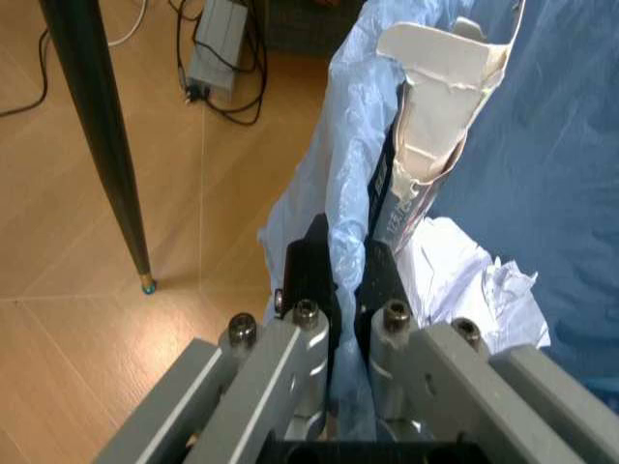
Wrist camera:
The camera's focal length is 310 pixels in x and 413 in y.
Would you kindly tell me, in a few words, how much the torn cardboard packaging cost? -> Can't tell from the photo.
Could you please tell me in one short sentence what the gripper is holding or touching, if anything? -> The gripper is pinching the edge of a thin, translucent blue plastic bag.
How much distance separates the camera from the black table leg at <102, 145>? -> About 40.0 cm.
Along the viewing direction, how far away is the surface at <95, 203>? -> Somewhere near 80.8 cm.
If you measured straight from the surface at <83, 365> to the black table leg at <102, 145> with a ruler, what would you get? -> About 50.6 cm, straight-line.
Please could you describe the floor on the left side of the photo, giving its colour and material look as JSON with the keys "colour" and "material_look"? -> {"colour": "light brown", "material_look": "wood"}
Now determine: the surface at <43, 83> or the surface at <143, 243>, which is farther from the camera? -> The surface at <43, 83> is more distant.
